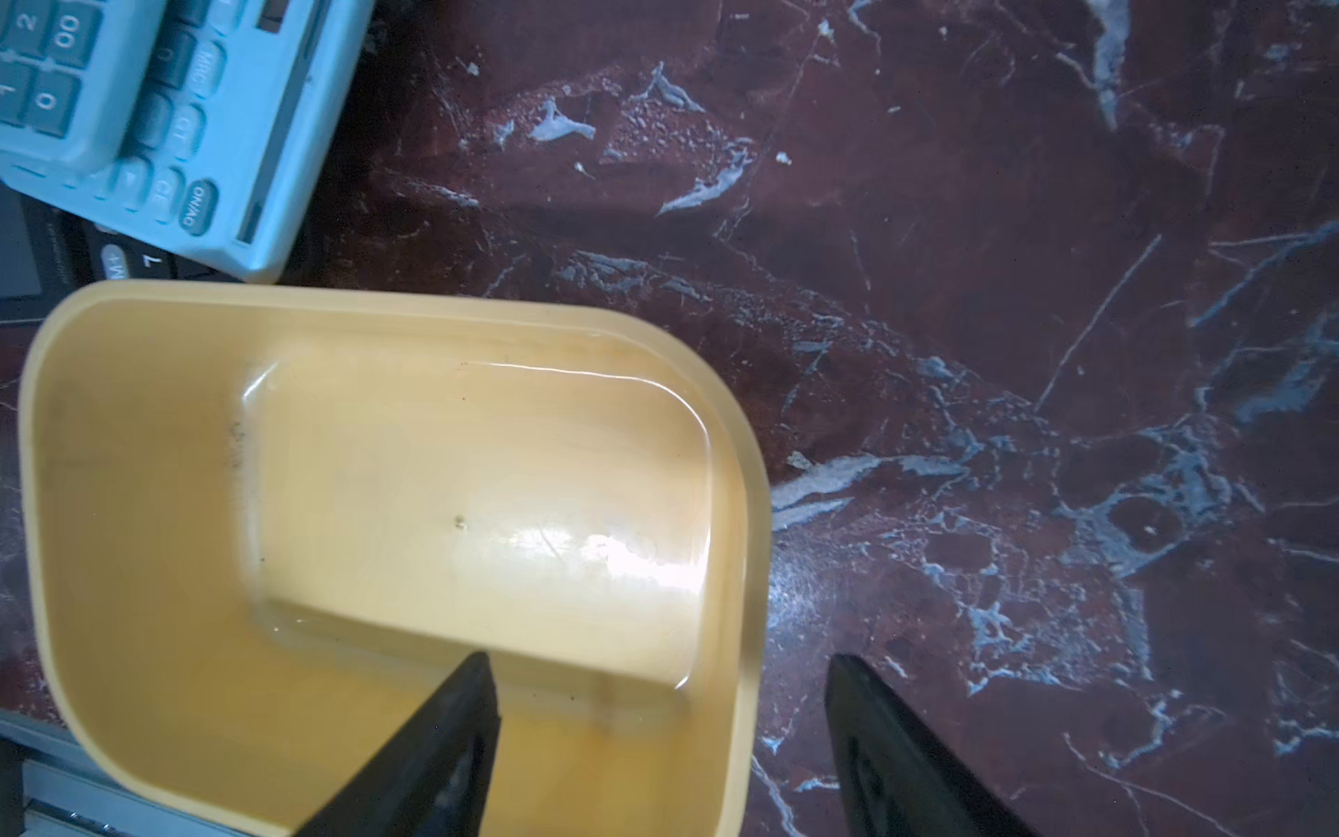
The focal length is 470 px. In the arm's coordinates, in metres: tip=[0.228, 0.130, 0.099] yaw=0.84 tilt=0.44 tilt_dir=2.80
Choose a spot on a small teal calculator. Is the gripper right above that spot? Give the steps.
Small teal calculator: at (169, 106)
Spot straight below the gripper: (701, 539)
Error right in the image ≈ -0.189 m
Error up in the image ≈ 0.146 m
Image right, in the arm's axes = (cos(yaw), sin(yaw)) = (cos(0.84), sin(0.84)) = (0.667, 0.745)
Image up, in the arm's axes = (-sin(yaw), cos(yaw)) = (-0.745, 0.667)
Move = error right × image right + error up × image up = -0.189 × (0.667, 0.745) + 0.146 × (-0.745, 0.667) = (-0.235, -0.043) m
Goal = tip + move = (0.228, 0.130) + (-0.235, -0.043) = (-0.007, 0.087) m
Distance to move = √((-0.235)² + (-0.043)²) = 0.239 m
Lined up (within 0.02 m)? 0.239 ≥ 0.02, so no
